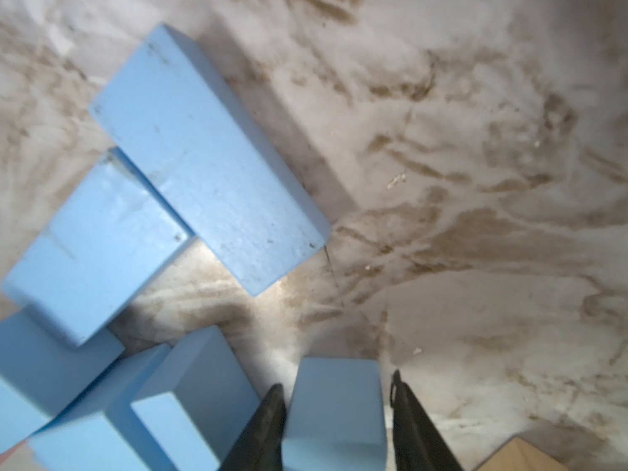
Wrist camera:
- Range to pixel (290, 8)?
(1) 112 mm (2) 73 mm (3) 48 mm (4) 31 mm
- (2) 73 mm
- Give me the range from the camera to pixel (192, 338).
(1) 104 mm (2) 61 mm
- (1) 104 mm
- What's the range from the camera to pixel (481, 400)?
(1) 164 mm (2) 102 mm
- (2) 102 mm
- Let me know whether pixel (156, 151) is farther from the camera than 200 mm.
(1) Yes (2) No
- (2) No
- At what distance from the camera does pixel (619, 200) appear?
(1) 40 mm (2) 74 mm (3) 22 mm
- (2) 74 mm
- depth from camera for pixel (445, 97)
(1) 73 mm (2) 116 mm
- (1) 73 mm
